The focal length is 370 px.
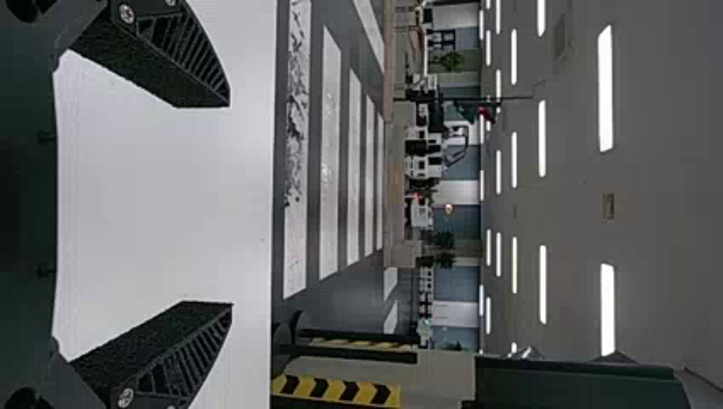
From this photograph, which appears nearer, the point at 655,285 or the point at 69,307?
the point at 69,307

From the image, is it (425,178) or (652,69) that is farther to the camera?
(425,178)

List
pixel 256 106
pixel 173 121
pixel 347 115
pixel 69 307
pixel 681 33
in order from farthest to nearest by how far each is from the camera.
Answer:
pixel 347 115, pixel 681 33, pixel 256 106, pixel 173 121, pixel 69 307

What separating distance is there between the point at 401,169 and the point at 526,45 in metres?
3.47

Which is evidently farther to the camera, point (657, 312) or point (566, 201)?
point (566, 201)

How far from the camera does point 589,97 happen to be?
4245 millimetres

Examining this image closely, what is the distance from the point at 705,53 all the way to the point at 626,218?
1475mm

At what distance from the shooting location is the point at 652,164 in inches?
115.94

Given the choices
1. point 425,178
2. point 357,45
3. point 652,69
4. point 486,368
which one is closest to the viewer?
point 486,368

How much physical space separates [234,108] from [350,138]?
12.253 ft

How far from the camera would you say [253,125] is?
0.56m

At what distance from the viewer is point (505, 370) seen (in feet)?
4.73

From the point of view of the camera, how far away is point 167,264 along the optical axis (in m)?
0.39

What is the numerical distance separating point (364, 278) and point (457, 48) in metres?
10.53

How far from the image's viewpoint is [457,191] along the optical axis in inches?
530.38

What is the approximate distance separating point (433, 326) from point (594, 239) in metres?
10.60

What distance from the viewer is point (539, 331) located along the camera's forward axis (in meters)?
6.14

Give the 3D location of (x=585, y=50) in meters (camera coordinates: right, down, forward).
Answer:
(2.577, -1.805, 4.334)

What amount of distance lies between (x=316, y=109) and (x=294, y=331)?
1.75m

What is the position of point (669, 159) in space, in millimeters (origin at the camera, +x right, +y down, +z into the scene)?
(2246, -325, 2730)

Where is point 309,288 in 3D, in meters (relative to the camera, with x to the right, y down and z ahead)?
(-0.460, 0.685, 2.949)

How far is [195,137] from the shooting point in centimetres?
43.1

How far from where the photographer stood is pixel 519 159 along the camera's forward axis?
7913 millimetres
